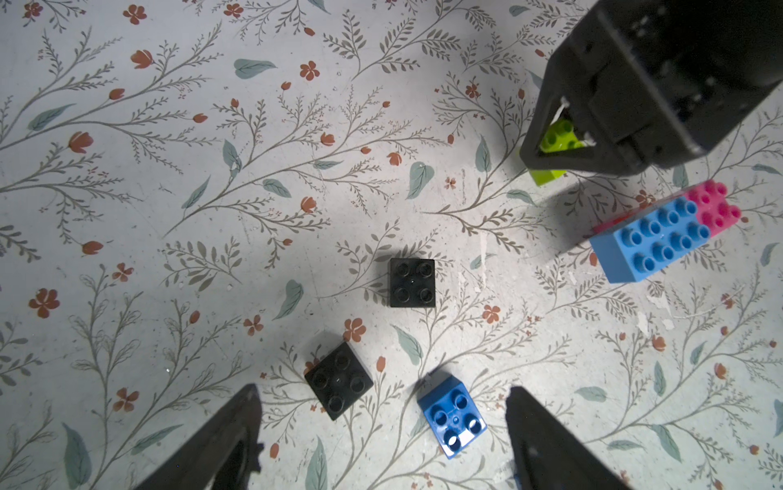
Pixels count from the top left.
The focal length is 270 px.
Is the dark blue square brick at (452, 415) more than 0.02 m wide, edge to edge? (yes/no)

Yes

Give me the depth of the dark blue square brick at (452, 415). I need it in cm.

17.4 cm

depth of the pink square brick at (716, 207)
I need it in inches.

7.2 in

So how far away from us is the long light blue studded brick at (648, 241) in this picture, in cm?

17.1 cm

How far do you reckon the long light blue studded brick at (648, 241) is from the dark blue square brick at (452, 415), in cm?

16.0 cm

